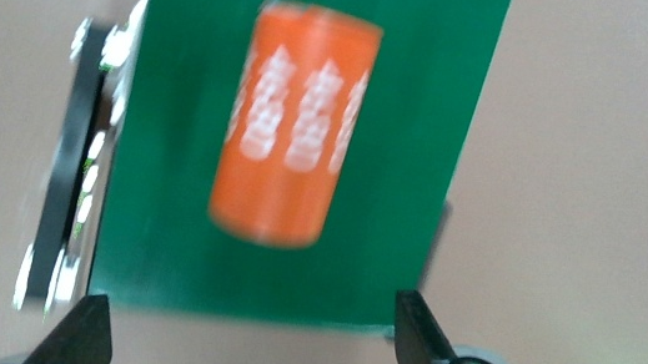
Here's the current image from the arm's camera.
Query: Is the orange cylinder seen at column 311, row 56 positioned less than 10 cm from the arm's fingertips?
A) No B) Yes
Result: B) Yes
